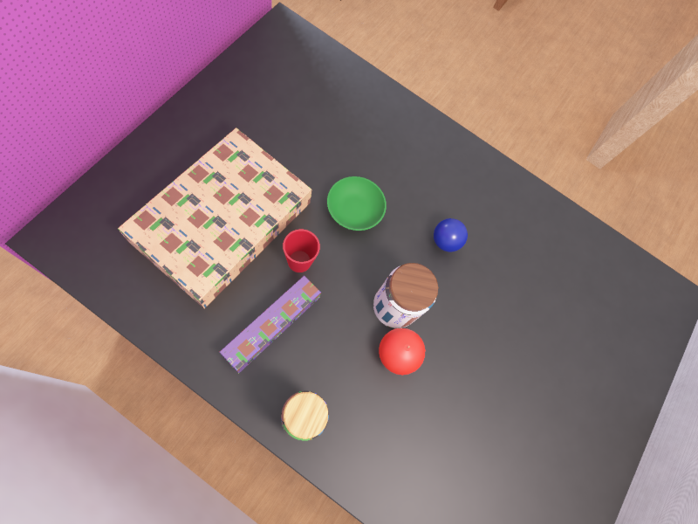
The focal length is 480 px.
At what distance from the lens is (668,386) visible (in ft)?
3.12

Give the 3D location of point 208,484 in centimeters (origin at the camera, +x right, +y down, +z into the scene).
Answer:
(-45.4, 72.0, 154.9)

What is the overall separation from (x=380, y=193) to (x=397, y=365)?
350 millimetres

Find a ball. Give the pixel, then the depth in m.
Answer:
(450,235), 0.923 m

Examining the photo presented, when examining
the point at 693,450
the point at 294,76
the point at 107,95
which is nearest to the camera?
the point at 693,450

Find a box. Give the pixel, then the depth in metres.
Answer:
(217, 217), 0.871 metres

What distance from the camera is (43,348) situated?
1.61 meters

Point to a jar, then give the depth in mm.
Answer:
(406,295), 788 mm

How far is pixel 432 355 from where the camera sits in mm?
903

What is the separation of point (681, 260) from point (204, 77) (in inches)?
82.85

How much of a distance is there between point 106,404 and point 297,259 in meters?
1.05

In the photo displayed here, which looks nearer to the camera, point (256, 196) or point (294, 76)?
point (256, 196)

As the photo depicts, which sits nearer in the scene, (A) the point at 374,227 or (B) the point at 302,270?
(B) the point at 302,270

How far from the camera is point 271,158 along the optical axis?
927 mm

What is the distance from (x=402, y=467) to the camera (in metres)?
0.83

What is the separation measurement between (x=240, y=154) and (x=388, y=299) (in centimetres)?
40.5

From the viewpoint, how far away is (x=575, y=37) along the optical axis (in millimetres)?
2461

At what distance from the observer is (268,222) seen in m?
0.88

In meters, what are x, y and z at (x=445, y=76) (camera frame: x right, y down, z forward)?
(0.455, -0.875, 2.253)

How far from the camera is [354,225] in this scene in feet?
3.15
